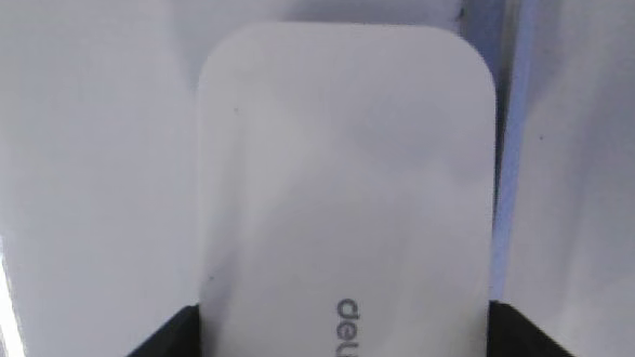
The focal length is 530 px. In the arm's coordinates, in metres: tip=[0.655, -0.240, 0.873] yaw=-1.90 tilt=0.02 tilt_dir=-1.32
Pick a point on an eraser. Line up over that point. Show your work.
Eraser: at (346, 258)
Where the gripper would land: (343, 338)
Error right in the image: about 0.000 m
Error up in the image: about 0.023 m
Image right, in the arm's axes = (cos(yaw), sin(yaw)) = (cos(-1.90), sin(-1.90)) = (-0.323, -0.946)
Image up, in the arm's axes = (-sin(yaw), cos(yaw)) = (0.946, -0.323)
Move = error right * image right + error up * image up = 0.000 * (-0.323, -0.946) + 0.023 * (0.946, -0.323) = (0.022, -0.007) m
Target = tip + move = (0.655, -0.240) + (0.022, -0.007) = (0.677, -0.247) m
Distance to move = sqrt(0.022^2 + (-0.007)^2) = 0.023 m
Already lined up (within 0.02 m)? 0.023 >= 0.02, so no
